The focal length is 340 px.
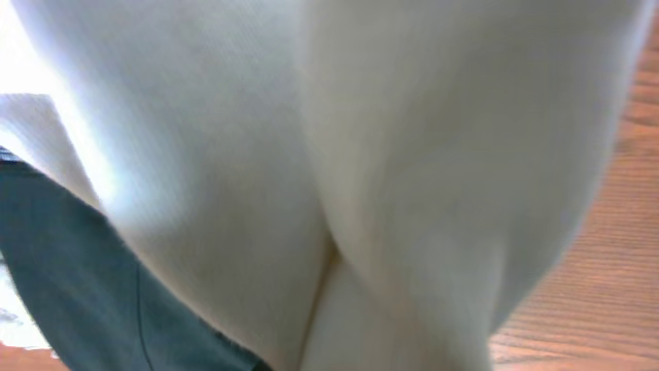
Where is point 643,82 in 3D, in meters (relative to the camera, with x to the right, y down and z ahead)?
(0.214, -0.071, 0.228)

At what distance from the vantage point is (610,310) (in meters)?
0.274

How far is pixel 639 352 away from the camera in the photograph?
0.923ft

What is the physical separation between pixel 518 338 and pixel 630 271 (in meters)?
0.102

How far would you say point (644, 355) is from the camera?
0.282m

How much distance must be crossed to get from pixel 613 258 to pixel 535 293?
64 millimetres

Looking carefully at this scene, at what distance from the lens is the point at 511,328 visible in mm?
286

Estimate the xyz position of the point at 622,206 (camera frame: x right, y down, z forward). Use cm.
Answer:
(22.0, 1.6, 25.1)

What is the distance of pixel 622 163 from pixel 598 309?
0.405 ft

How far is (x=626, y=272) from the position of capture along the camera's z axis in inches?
10.40

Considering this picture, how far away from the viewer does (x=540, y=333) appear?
28.5 cm

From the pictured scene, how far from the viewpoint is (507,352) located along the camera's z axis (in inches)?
11.51

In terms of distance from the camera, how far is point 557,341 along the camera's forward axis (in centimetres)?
28.5

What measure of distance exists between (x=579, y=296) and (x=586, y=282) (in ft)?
0.043

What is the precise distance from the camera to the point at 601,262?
26.4 centimetres

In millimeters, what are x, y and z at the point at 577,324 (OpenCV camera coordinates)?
(207, 117, 279)
